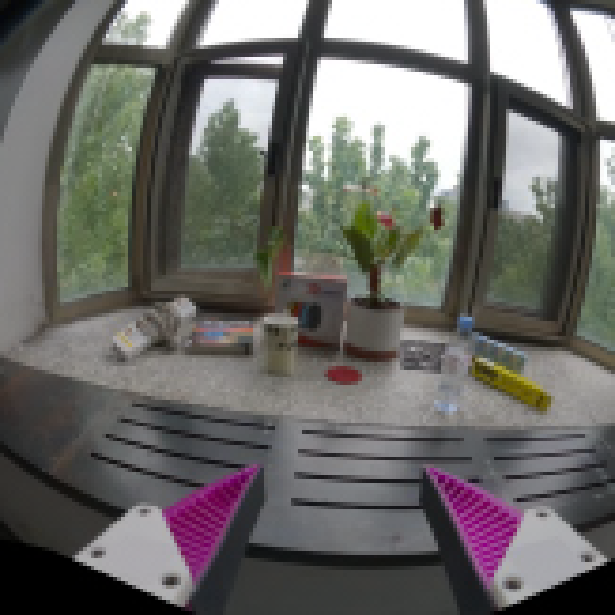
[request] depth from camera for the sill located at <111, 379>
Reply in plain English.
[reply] The sill located at <111, 379> sits about 698 millimeters away.
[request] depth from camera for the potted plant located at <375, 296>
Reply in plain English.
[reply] The potted plant located at <375, 296> sits about 950 millimeters away.
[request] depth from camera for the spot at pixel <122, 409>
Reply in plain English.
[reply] The spot at pixel <122, 409> sits about 586 millimeters away.
